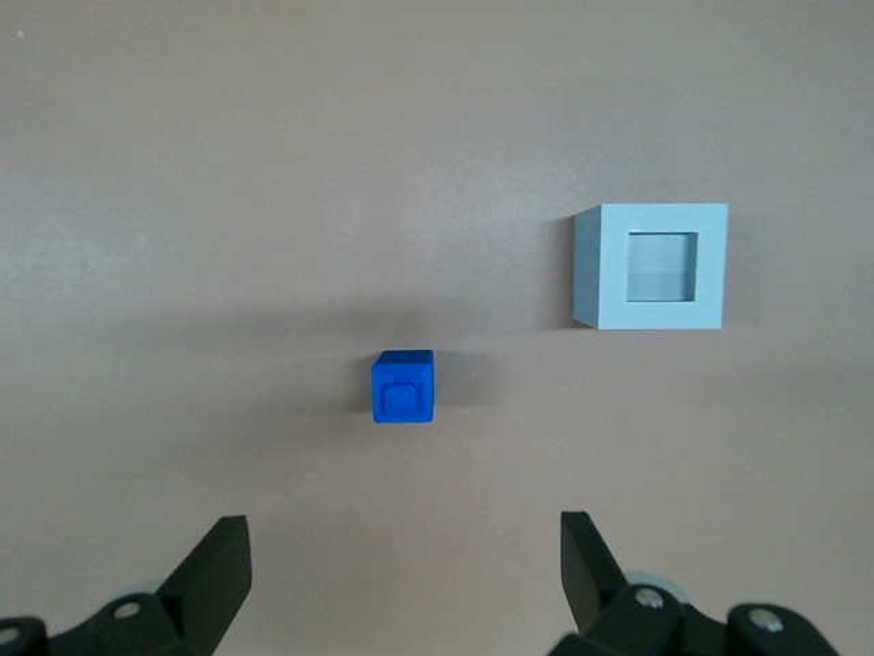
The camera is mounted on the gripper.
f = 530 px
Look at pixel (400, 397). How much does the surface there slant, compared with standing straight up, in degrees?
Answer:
81
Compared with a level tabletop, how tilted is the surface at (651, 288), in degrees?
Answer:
2
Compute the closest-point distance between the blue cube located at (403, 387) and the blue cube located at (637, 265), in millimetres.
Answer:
121
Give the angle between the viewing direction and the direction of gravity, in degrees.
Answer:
6
